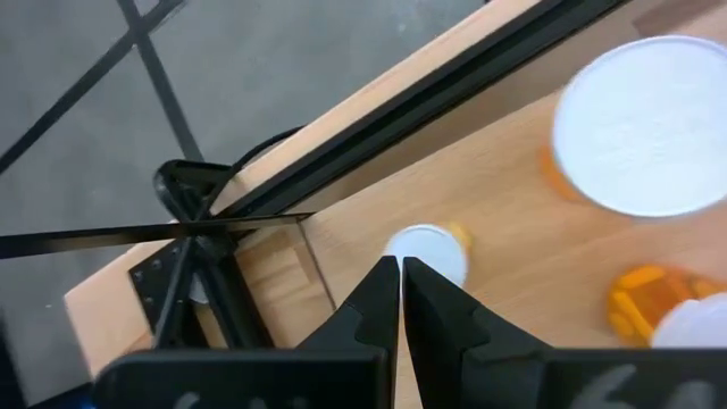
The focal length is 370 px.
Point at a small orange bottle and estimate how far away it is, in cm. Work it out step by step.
Position in the image: (654, 288)
Endpoints: (612, 327), (689, 271)
Size in pixels = sqrt((689 - 612)^2 + (327 - 271)^2) = 95 px
Real size: about 3.6 cm
Distance from the camera = focal length * real size / size in pixels = 370 * 3.6 / 95 = 14.0 cm
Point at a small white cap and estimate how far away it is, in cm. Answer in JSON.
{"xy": [425, 242], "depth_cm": 11.6}
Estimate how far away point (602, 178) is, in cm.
9.6
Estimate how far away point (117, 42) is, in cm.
146.5
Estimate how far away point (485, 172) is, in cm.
16.6
